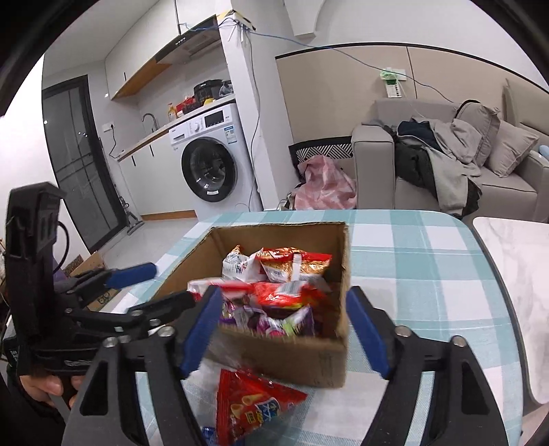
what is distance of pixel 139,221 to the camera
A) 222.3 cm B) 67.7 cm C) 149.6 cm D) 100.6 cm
A) 222.3 cm
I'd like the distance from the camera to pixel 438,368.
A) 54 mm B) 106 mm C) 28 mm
A) 54 mm
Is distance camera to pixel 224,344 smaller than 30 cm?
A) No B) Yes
B) Yes
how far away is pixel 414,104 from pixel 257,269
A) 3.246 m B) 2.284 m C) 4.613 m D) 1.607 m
D) 1.607 m
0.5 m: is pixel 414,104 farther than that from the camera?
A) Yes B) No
A) Yes
